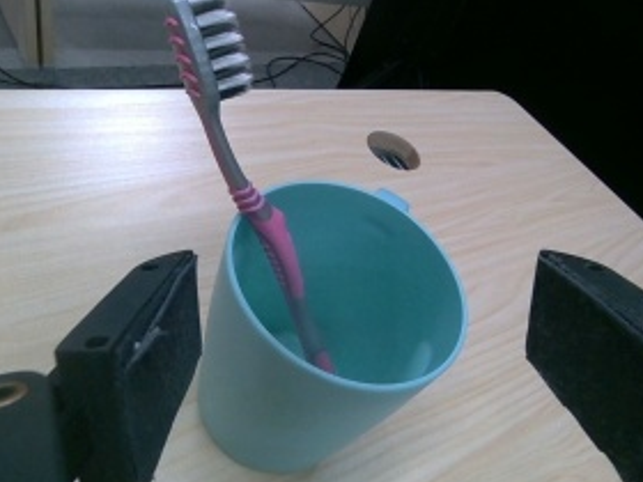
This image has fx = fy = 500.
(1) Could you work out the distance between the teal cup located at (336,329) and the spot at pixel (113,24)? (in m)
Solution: Roughly 1.669 m
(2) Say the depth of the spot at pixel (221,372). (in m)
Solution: Roughly 0.175 m
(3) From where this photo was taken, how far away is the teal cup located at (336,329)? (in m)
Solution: Roughly 0.245 m
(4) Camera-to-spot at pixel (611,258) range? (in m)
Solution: Roughly 0.439 m
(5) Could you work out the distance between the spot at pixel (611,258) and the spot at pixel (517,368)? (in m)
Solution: Roughly 0.198 m
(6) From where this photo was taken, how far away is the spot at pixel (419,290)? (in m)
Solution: Roughly 0.202 m
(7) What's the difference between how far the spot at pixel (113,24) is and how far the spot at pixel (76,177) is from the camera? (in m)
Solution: Roughly 1.302 m
